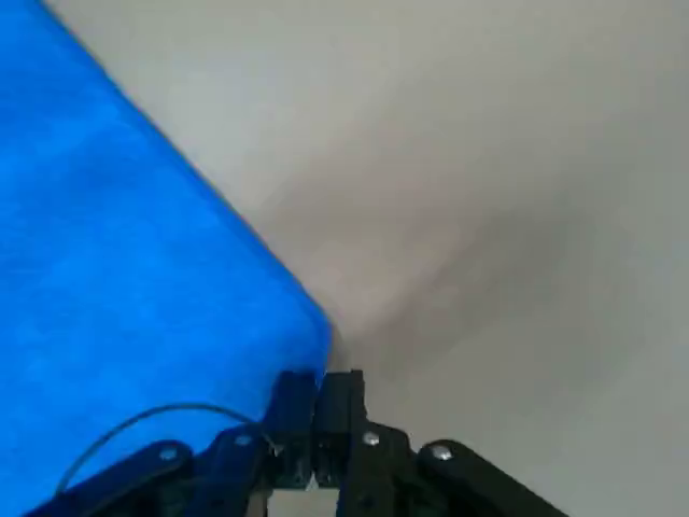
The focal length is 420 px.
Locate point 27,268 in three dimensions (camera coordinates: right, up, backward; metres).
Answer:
(-0.125, -0.002, -0.161)

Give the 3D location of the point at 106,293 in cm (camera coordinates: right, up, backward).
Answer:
(-9.6, -1.2, -16.4)

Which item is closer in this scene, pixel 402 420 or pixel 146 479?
pixel 146 479

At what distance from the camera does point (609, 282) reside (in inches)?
6.81

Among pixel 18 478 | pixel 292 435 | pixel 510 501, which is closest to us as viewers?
pixel 510 501

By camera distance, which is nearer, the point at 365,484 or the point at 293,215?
the point at 365,484

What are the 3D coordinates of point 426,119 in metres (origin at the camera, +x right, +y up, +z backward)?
(0.030, 0.054, -0.156)

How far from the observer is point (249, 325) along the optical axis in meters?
0.170

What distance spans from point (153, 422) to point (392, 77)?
0.171 metres

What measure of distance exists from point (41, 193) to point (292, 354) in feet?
0.374

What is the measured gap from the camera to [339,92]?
0.153 m

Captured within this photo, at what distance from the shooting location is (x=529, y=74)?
15.4 cm

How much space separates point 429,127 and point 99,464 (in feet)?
0.648

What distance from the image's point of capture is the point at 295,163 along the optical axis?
0.158 metres

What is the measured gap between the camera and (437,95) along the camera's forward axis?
154 mm

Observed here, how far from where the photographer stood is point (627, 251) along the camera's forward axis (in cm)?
17.0

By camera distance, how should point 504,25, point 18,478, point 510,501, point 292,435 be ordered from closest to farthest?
1. point 510,501
2. point 292,435
3. point 504,25
4. point 18,478

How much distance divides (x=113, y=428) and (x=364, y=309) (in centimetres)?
11.9

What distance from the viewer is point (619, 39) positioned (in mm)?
152

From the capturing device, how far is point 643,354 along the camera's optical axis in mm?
181

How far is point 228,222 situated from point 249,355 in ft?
0.183

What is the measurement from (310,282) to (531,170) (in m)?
0.097

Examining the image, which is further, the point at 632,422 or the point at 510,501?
the point at 632,422
